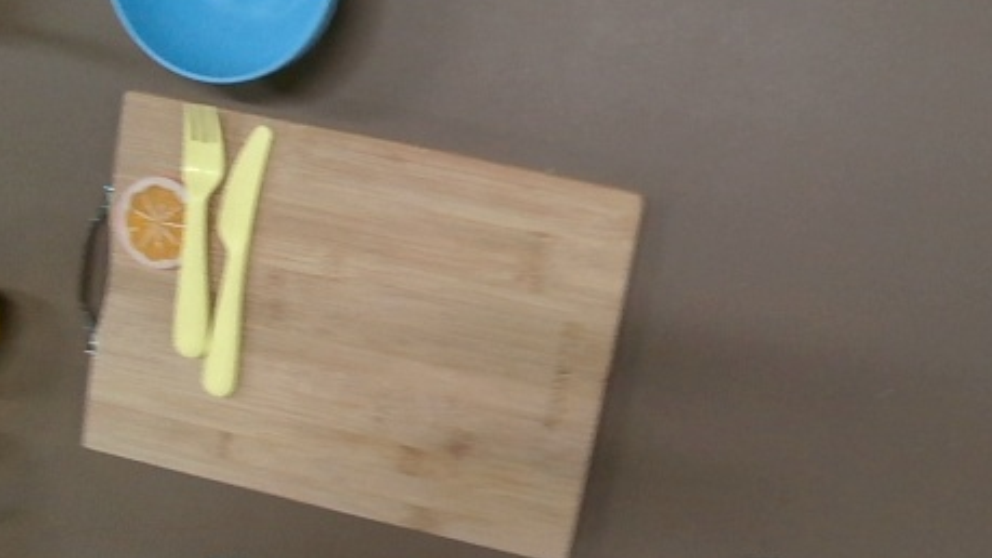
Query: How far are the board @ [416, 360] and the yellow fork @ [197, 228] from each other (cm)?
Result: 16 cm.
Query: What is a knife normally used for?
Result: A knife is normally used for cutting or spreading food.
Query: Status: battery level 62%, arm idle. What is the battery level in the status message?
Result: The battery level is 62%.
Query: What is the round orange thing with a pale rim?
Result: A slice of citrus fruit
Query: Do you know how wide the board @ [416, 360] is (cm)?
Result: 33 cm.
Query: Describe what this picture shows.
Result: A wooden cutting board with a yellow fork, a yellow knife and a citrus slice on it lies on a grey-brown surface, with part of a round blue dish above it.
